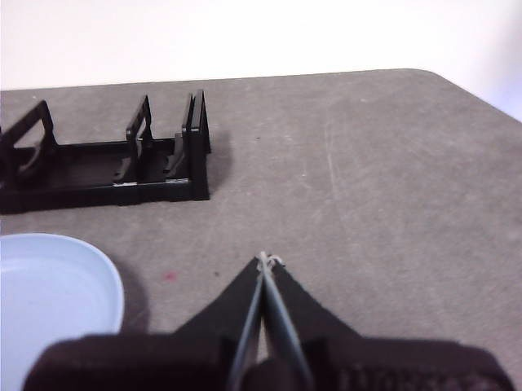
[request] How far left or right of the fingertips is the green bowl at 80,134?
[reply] Green bowl not found
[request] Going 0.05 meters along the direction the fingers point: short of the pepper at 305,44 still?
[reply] Pepper not found
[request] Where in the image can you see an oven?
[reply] Not visible
